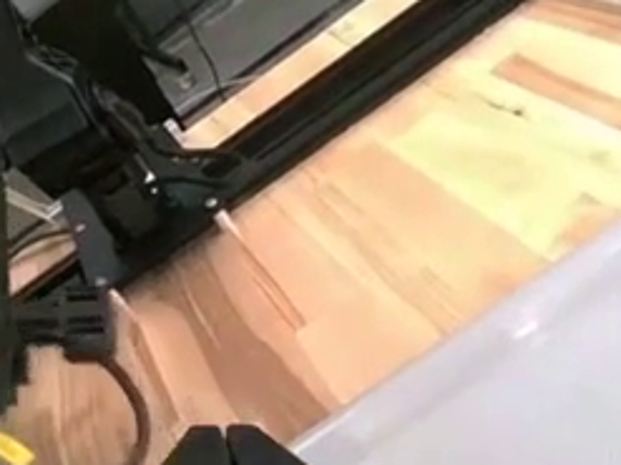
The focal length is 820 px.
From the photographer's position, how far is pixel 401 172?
0.594m

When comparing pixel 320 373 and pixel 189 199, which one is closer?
pixel 320 373

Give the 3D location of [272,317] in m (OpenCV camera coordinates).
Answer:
(-0.026, 0.056, 0.535)

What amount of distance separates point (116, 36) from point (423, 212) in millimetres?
561

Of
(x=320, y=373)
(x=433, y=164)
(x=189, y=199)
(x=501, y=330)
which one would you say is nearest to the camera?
(x=501, y=330)

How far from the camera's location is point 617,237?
429mm

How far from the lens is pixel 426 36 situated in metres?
0.695

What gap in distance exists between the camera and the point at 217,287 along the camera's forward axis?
0.591 meters

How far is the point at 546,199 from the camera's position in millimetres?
505

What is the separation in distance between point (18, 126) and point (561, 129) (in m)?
0.356

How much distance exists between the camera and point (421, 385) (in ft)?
1.374

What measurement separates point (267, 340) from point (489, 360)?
0.150m

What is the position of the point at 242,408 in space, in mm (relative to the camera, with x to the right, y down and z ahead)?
(-40, 104, 481)

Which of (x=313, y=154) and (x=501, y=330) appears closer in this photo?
(x=501, y=330)

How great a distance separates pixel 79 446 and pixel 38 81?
0.828ft

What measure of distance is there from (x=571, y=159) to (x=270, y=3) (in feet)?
9.465

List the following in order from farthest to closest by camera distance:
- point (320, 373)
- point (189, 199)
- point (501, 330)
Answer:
point (189, 199) → point (320, 373) → point (501, 330)

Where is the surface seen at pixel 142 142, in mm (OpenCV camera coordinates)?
(-133, -71, 640)

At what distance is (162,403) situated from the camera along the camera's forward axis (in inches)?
20.44

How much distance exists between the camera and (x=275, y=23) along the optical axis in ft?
10.169

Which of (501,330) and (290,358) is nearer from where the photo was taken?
(501,330)

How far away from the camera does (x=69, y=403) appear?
0.565 meters

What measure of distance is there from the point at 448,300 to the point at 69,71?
0.308 m
